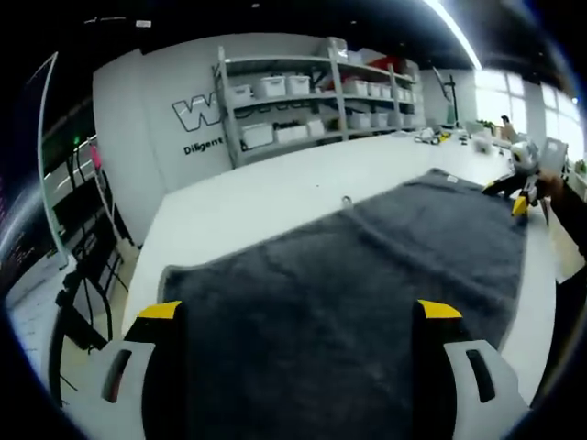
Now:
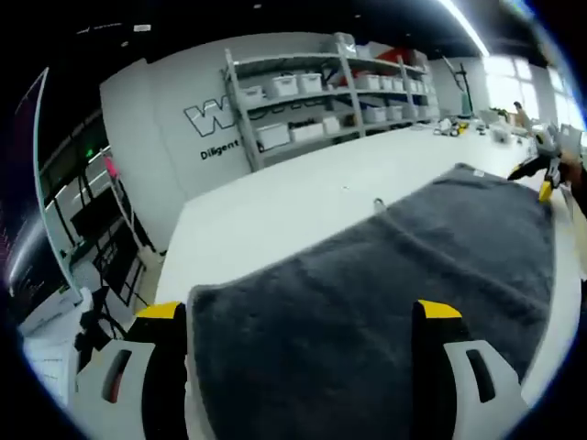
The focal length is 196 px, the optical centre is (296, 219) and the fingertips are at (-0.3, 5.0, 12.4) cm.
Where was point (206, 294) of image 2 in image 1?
[178, 273]
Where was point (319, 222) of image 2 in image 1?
[288, 215]
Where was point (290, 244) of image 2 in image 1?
[259, 233]
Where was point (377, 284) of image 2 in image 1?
[334, 270]
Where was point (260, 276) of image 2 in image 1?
[228, 260]
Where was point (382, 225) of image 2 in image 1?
[346, 219]
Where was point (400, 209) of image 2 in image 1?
[367, 206]
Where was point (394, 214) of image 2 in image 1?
[361, 210]
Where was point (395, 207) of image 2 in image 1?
[362, 205]
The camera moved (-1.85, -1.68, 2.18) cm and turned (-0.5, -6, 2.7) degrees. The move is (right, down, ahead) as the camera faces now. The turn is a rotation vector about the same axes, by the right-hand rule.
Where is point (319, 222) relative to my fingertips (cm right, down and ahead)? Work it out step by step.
Same point in image 1: (288, 215)
Lens distortion: small
With the camera's turn undone = (288, 215) rotated by (0.5, 6, -2.7) degrees = (308, 213)
Parallax in x = 308 - 319 = -11 px
Pixels from centre = 308 - 296 = 12 px
Depth = (focal length · move right - pixels from centre · move ahead) / parallax = (196 · (-1.85) - 12 · 2.18) / (-11) = (-362.6 - 26.16) / (-11) = -388.76 / (-11) = 35.3 cm
Right of the camera = (x - centre x) · depth / focal length = (319 - 296) · 35.3 / 196 = 4.1 cm
Down from the camera = (y - centre y) · depth / focal length = (222 - 219) · 35.3 / 196 = 0.5 cm
From the fingertips = (right, down, depth) - fingertips = (4.1, 0.5, 35.3) - (-0.3, 5.0, 12.4) = (4.4, -4.5, 22.9) cm
Between the fingers? no
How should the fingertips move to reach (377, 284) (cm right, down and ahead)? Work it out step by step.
Same point in image 1: (334, 270)
Lens distortion: too large to triangulate
Depth by eye ≈ 19.4 cm
Right of the camera ≈ 8.9 cm
Down from the camera ≈ 7.1 cm
From the fingertips = (right, down, depth) - fingertips = (8.9, 7.1, 19.4) - (-0.3, 5.0, 12.4) = (9.2, 2.1, 7.0) cm
Between the fingers? no
